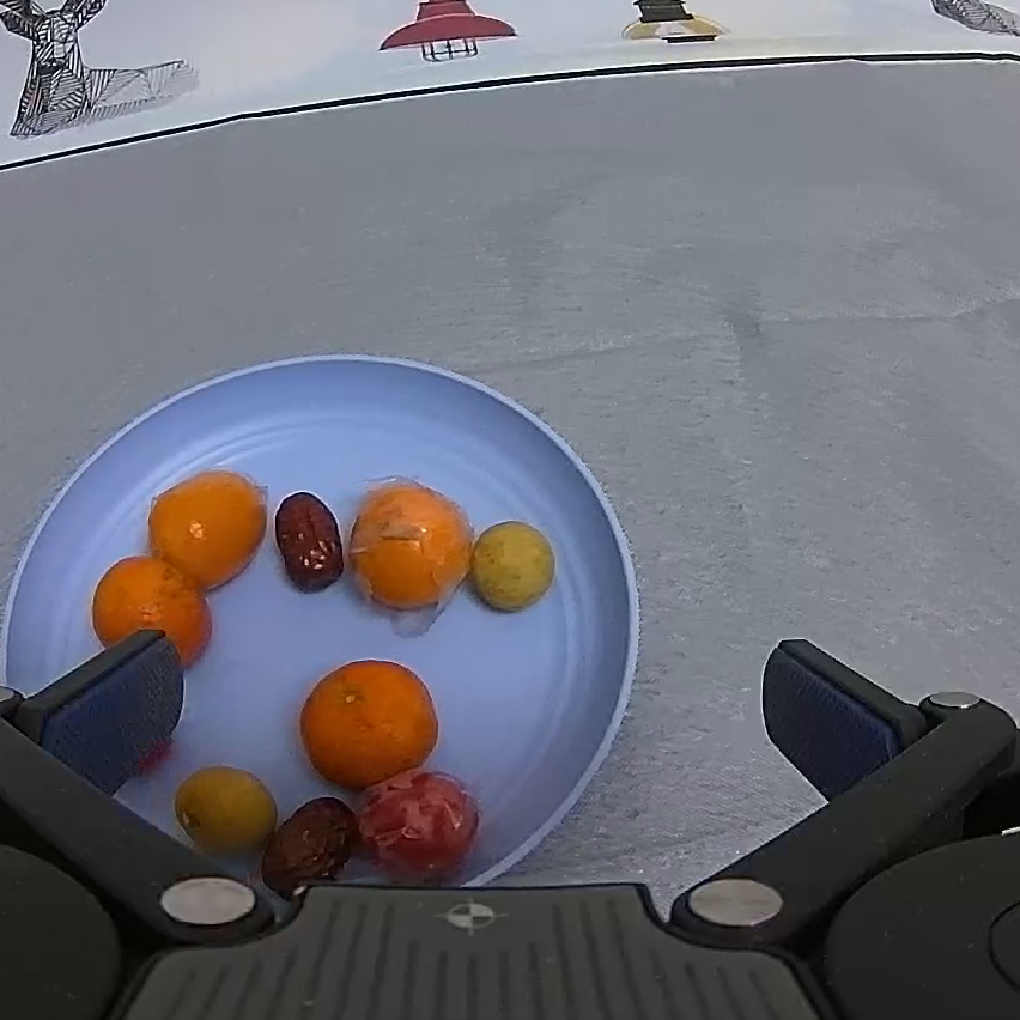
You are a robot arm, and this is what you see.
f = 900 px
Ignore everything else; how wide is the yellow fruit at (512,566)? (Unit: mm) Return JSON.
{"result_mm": 25}

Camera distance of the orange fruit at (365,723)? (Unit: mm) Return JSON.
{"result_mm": 225}

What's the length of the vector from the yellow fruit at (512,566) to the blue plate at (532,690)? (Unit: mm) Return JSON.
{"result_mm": 37}

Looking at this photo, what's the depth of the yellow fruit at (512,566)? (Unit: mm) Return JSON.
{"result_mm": 263}

